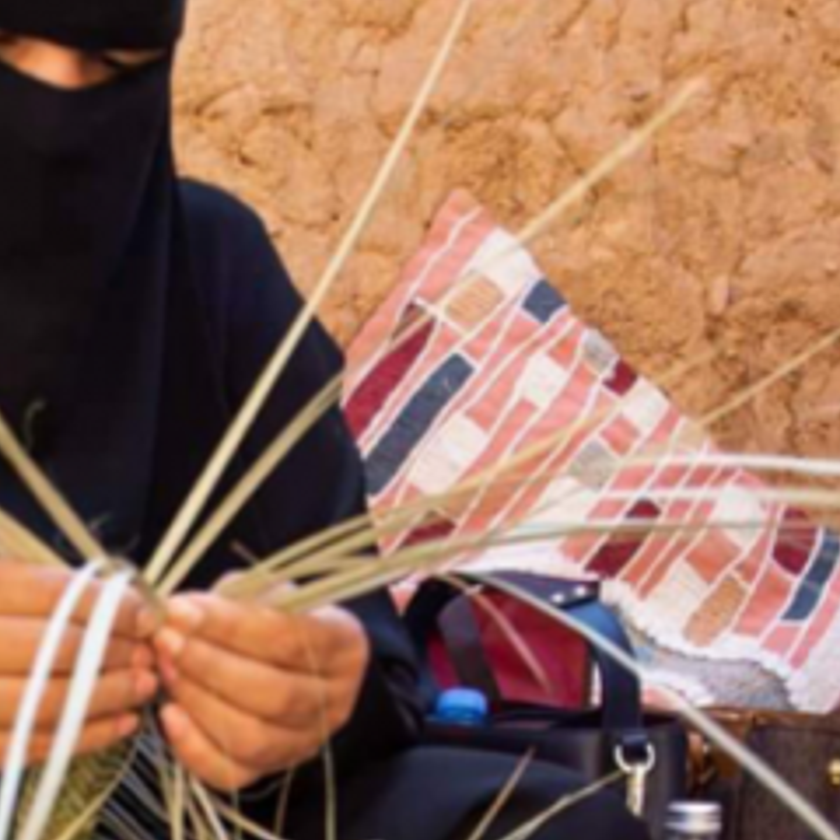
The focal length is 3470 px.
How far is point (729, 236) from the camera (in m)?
2.90
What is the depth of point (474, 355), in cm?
267.9
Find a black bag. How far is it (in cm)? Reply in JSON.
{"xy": [558, 726], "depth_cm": 223.2}
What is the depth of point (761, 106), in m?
2.90
